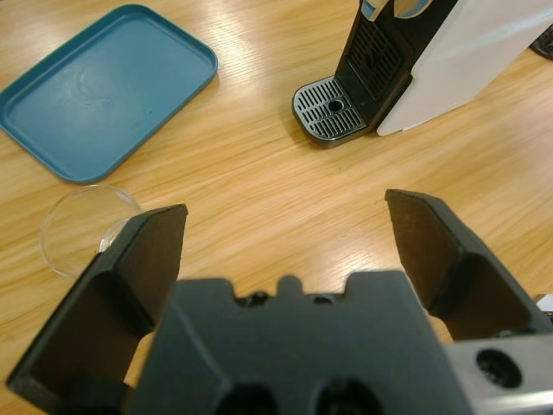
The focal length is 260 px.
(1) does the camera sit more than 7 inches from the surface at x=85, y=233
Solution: yes
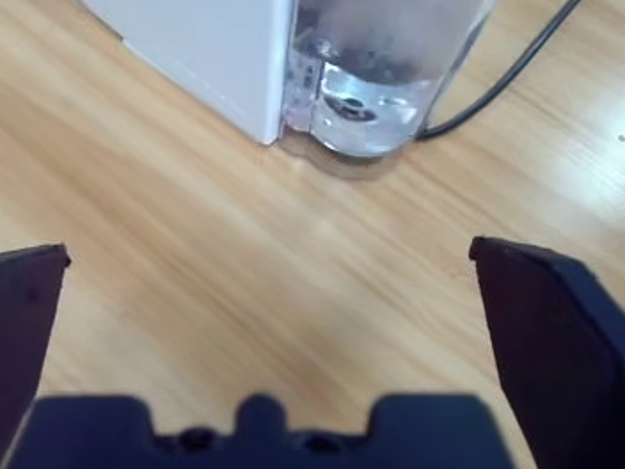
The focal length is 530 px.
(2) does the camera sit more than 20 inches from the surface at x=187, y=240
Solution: no
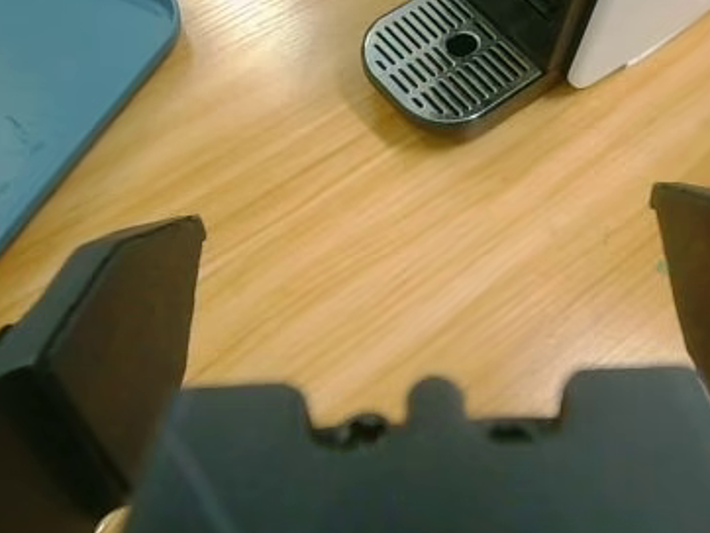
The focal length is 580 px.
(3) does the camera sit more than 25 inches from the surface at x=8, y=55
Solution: no
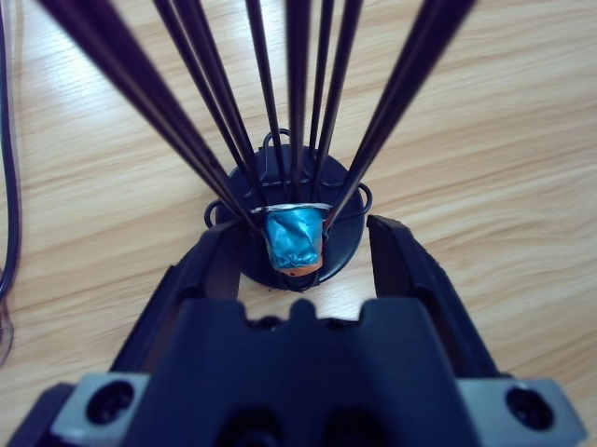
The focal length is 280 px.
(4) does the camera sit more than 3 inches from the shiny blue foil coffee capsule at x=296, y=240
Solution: yes
